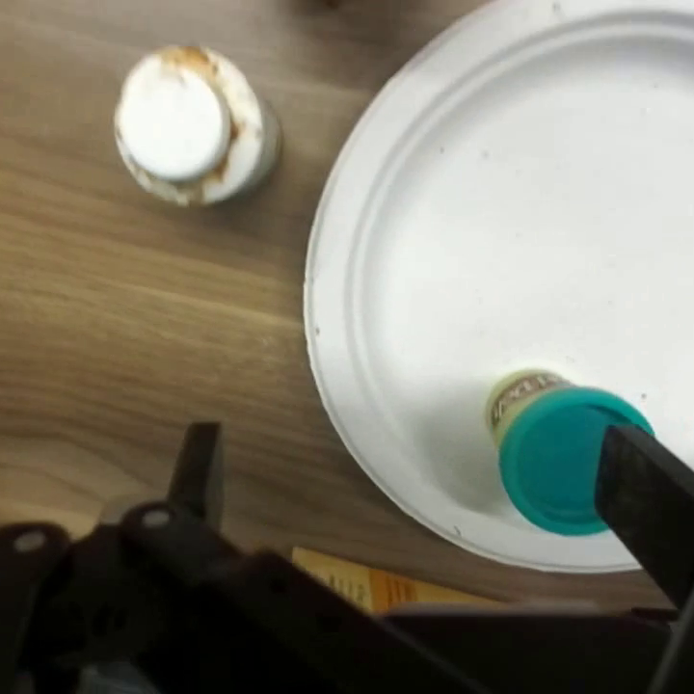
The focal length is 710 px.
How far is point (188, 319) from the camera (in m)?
0.287
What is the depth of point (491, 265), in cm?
27.4
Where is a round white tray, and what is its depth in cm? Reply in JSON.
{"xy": [604, 218], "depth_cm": 26.7}
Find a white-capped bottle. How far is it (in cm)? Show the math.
Location: (197, 128)
Endpoints: (139, 63), (241, 192)
Span in the image = √((241 - 139)² + (192 - 63)²) = 164 px
Actual span ≈ 4.3 cm
Depth = focal length × actual span / span in the image = 710 × 4.3 / 164 = 18.6 cm
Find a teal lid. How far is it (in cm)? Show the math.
Location: (552, 440)
Endpoints: (535, 524), (599, 391)
Span in the image = √((599 - 535)² + (524 - 391)²) = 148 px
Actual span ≈ 5.0 cm
Depth = focal length × actual span / span in the image = 710 × 5.0 / 148 = 24.0 cm
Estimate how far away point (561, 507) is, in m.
0.244
